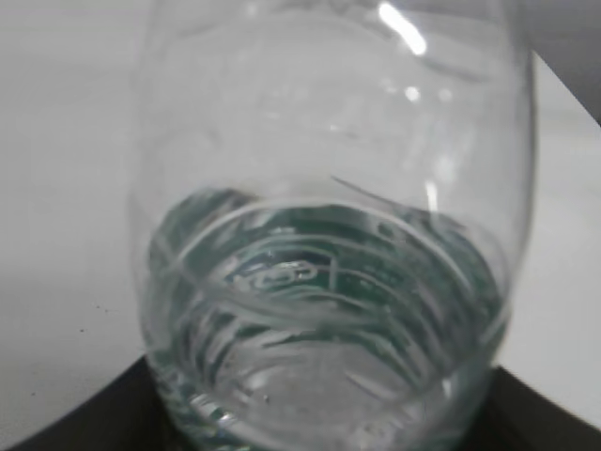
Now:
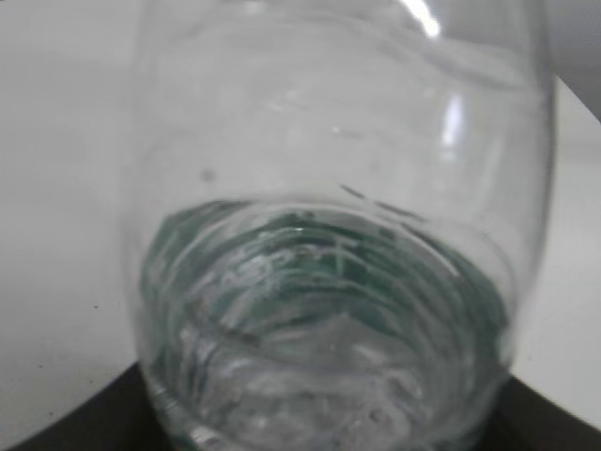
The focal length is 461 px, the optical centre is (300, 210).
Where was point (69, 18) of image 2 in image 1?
[46, 34]
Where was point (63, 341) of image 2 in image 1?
[75, 380]
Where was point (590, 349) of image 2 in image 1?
[572, 338]
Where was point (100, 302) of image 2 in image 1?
[105, 336]
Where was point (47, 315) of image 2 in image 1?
[57, 355]
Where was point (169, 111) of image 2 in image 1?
[154, 129]
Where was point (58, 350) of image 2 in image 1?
[72, 389]
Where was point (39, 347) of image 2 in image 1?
[54, 387]
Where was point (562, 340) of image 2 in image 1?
[545, 332]
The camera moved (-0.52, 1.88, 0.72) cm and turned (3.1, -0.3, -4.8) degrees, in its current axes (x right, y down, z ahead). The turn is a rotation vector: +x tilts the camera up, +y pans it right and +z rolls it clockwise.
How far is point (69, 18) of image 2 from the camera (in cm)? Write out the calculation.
Same point in image 1: (46, 34)
Lens distortion: small
With the camera's turn undone = (46, 34) rotated by (-3.1, 0.3, 4.8) degrees = (68, 43)
Parallax in y = 43 - 18 = 25 px
Pixels from centre = 43 - 210 = -167 px
Depth = (focal length * move down - pixels from centre * move ahead) / parallax = (461 * 1.88 - (-167) * 0.72) / 25 = (866.68 - (-120.24)) / 25 = 986.92 / 25 = 39.5 cm
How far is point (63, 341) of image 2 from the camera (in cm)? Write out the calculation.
Same point in image 1: (75, 380)
Lens distortion: small
With the camera's turn undone = (75, 380) rotated by (-3.1, 0.3, 4.8) degrees = (59, 389)
Parallax in y = 389 - 341 = 48 px
Pixels from centre = 389 - 210 = 179 px
Depth = (focal length * move down - pixels from centre * move ahead) / parallax = (461 * 1.88 - 179 * 0.72) / 48 = (866.68 - 128.88) / 48 = 737.8 / 48 = 15.4 cm
